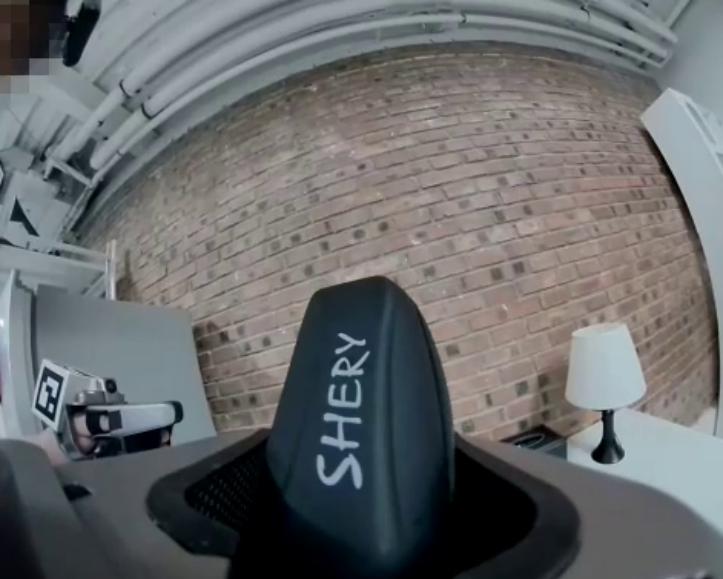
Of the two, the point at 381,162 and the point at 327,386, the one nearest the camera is the point at 327,386.
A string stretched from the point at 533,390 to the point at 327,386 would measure 77.9 cm.
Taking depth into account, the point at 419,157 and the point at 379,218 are 27.8 cm apart.
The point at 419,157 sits 75.7 cm from the camera.
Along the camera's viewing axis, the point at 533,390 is 57.2 cm out.
